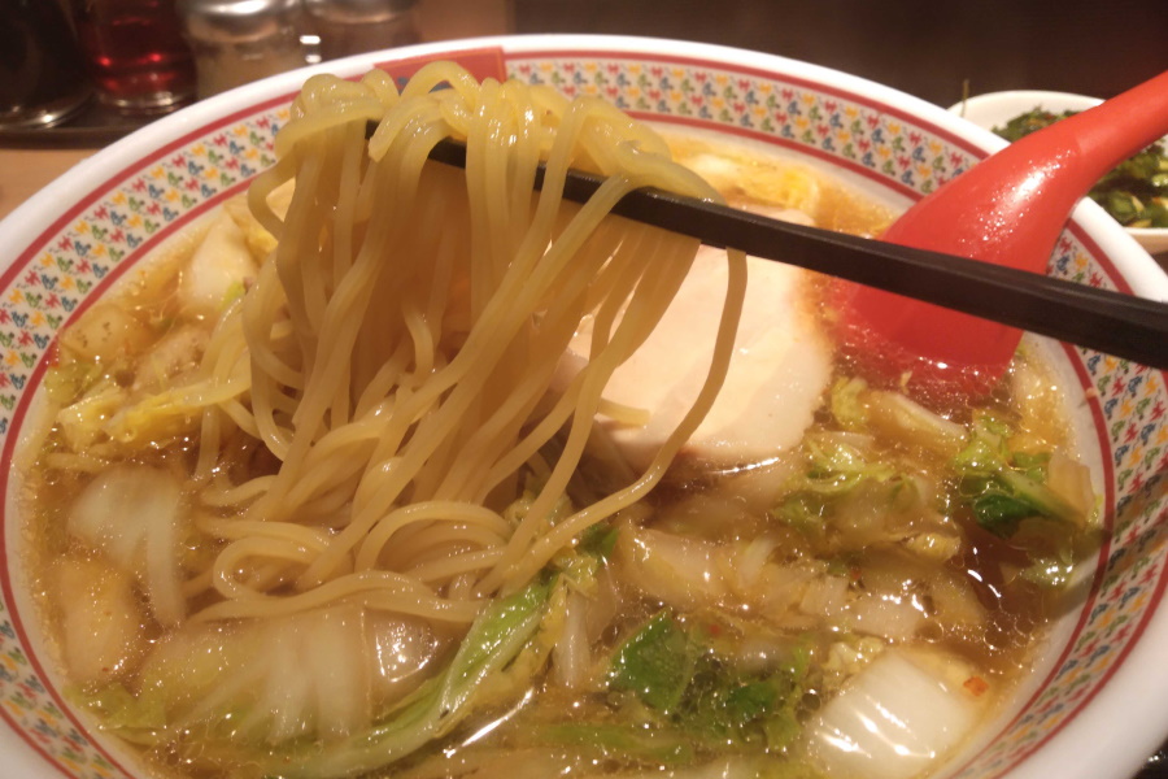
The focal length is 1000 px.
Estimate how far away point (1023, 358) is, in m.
0.224
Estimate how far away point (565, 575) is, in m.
0.178
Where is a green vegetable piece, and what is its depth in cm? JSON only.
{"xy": [1005, 481], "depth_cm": 18.8}
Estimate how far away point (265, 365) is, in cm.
18.3
